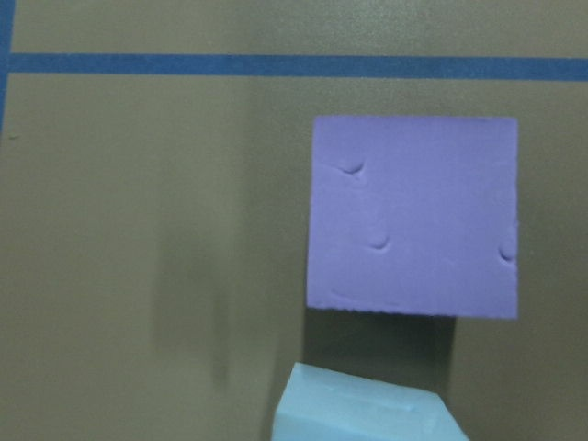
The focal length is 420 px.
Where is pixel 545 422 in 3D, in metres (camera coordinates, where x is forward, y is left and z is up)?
(0.175, -0.104, -0.084)

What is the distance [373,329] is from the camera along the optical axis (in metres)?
0.184

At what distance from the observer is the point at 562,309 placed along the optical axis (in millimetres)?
177

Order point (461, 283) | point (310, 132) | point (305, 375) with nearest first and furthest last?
point (461, 283)
point (305, 375)
point (310, 132)

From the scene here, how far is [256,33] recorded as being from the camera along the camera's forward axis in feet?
0.651

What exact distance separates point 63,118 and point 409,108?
6.47 inches

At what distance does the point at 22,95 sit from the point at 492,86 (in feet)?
0.732

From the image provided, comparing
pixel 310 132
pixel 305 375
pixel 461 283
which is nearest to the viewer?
pixel 461 283

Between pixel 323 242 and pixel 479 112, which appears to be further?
pixel 479 112

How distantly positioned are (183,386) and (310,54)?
0.531ft

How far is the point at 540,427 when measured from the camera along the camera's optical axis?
0.573 ft

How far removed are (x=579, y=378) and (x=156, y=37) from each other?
0.792ft

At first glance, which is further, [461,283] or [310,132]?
[310,132]

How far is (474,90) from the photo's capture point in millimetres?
187

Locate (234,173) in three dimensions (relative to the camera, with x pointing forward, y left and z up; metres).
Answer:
(0.195, 0.027, 0.021)

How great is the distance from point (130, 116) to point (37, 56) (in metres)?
0.059

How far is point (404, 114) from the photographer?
0.189m

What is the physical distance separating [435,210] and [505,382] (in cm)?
10.0

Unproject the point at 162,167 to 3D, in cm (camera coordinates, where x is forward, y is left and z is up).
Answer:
(19.9, 6.2, 2.4)

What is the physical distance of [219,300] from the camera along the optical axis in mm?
192

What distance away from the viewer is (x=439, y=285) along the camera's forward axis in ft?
0.405

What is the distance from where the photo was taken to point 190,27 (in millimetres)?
202

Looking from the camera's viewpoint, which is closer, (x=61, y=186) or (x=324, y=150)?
(x=324, y=150)
